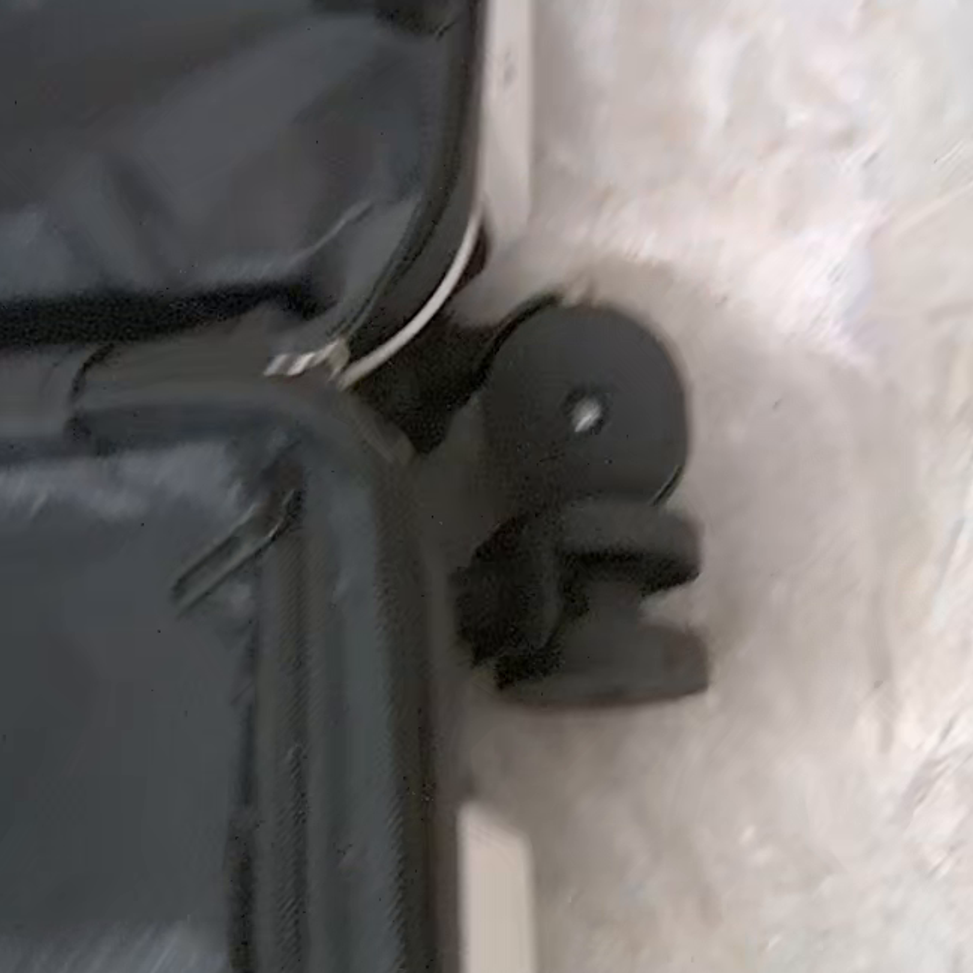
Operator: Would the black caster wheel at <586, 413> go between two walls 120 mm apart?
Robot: yes
